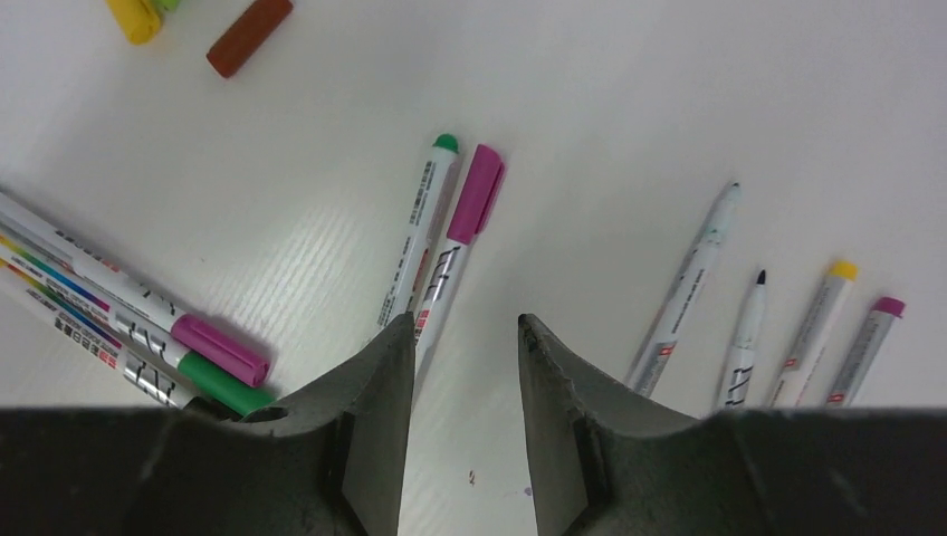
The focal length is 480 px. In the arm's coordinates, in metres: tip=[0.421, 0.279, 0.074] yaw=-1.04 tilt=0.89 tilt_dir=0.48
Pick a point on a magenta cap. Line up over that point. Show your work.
Magenta cap: pixel (195, 334)
Where the gripper would land: (457, 308)
Offset right in the image ~ -0.108 m
Offset up in the image ~ -0.011 m
Image right, in the arm's axes = (cos(yaw), sin(yaw)) = (cos(-1.04), sin(-1.04)) = (0.506, -0.862)
Image up, in the arm's axes = (-sin(yaw), cos(yaw)) = (0.862, 0.506)
Move = offset right * image right + offset up * image up = -0.108 * (0.506, -0.862) + (-0.011) * (0.862, 0.506) = (-0.064, 0.088) m
Goal = tip + move = (0.421, 0.279) + (-0.064, 0.088) = (0.357, 0.367) m
Length of the move = sqrt((-0.064)**2 + 0.088**2) = 0.109 m
Lined up to begin with (within 0.02 m)? 0.109 >= 0.02, so no
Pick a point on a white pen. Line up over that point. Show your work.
White pen: pixel (656, 351)
Where the gripper would land: (457, 308)
Offset right in the image ~ 0.088 m
Offset up in the image ~ -0.019 m
Image right, in the arm's axes = (cos(yaw), sin(yaw)) = (cos(-1.04), sin(-1.04)) = (0.506, -0.862)
Image up, in the arm's axes = (-sin(yaw), cos(yaw)) = (0.862, 0.506)
Move = offset right * image right + offset up * image up = 0.088 * (0.506, -0.862) + (-0.019) * (0.862, 0.506) = (0.028, -0.085) m
Goal = tip + move = (0.421, 0.279) + (0.028, -0.085) = (0.449, 0.194) m
Length of the move = sqrt(0.028**2 + (-0.085)**2) = 0.089 m
Lined up to begin with (within 0.02 m)? 0.089 >= 0.02, so no
